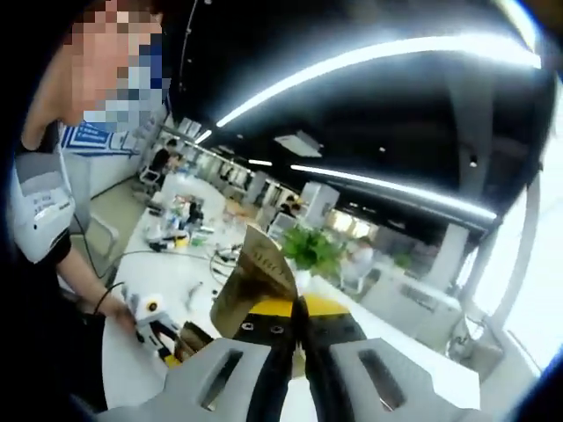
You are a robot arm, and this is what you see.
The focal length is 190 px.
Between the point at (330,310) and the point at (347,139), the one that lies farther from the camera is the point at (347,139).
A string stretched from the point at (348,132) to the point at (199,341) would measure 350.6 cm.
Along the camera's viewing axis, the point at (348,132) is 310.0 cm out.
